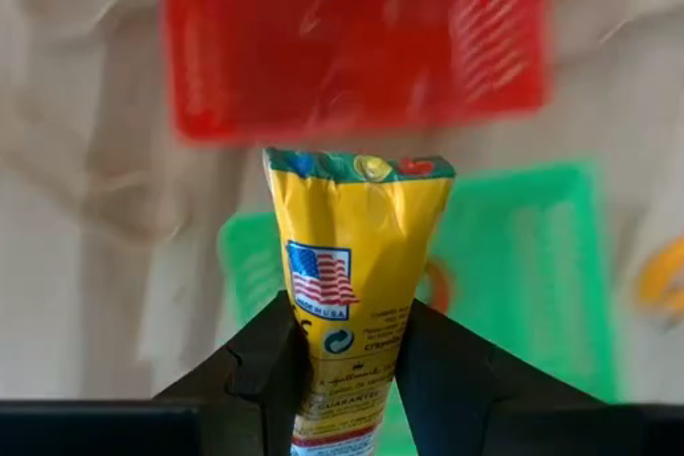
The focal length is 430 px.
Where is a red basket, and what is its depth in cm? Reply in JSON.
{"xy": [294, 68], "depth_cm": 22.6}
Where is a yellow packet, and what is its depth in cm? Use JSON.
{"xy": [359, 203], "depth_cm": 7.3}
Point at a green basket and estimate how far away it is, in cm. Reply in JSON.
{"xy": [516, 245], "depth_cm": 22.2}
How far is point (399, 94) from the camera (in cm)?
22.5
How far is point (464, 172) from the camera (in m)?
0.227
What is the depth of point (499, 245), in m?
0.225
